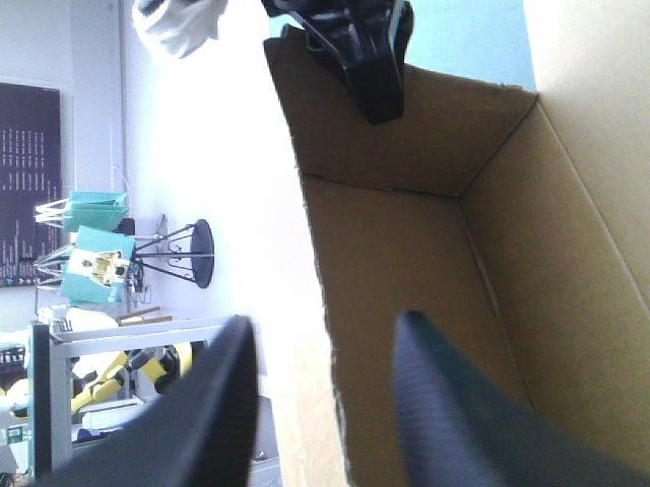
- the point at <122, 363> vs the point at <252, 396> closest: The point at <252, 396>
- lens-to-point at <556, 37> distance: 31.3 centimeters
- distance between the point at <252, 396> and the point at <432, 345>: 4.1 centimeters
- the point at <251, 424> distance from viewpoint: 11.0 centimeters
